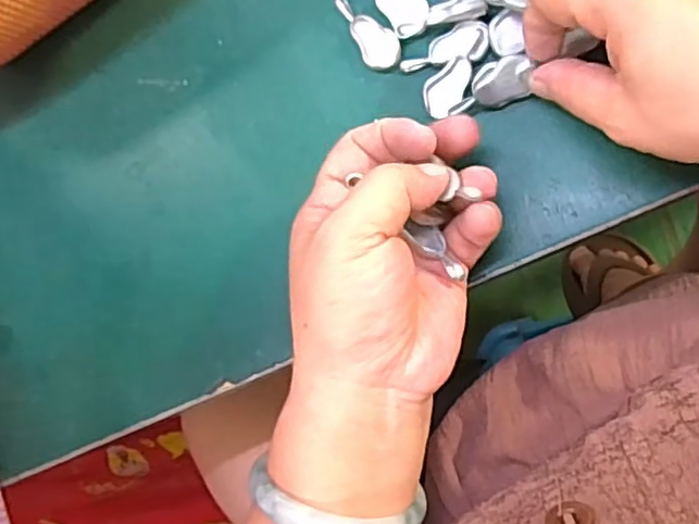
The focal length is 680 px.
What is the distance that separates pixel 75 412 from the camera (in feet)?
1.15

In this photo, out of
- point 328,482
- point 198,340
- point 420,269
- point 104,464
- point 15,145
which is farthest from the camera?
point 104,464

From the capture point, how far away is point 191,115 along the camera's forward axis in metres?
0.35

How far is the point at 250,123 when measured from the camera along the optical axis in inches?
13.27

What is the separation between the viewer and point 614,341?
0.27 m

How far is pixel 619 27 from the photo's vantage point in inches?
8.66

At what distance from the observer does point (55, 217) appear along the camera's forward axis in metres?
0.36

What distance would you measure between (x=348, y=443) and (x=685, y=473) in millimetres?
117

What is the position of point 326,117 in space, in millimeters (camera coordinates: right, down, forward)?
(-9, -68, 327)

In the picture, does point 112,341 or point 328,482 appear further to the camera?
point 112,341

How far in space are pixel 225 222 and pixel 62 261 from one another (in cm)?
8.6

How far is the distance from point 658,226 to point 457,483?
2.616 feet

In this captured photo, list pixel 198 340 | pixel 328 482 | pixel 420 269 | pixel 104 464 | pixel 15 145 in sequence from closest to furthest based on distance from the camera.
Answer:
pixel 328 482, pixel 420 269, pixel 198 340, pixel 15 145, pixel 104 464

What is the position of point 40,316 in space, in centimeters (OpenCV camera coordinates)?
(-15.0, 2.8, 36.3)

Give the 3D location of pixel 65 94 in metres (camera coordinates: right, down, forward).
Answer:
(-0.141, -0.085, 0.373)

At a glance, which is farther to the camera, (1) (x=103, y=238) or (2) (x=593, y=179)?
(1) (x=103, y=238)

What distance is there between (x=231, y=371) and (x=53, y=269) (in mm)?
105

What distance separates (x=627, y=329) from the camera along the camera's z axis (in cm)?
27.1

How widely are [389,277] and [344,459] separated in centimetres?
6.7

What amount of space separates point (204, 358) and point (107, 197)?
0.312ft

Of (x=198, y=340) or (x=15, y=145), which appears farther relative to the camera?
(x=15, y=145)

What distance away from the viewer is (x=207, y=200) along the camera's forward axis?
1.117ft

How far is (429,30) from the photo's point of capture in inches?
12.10
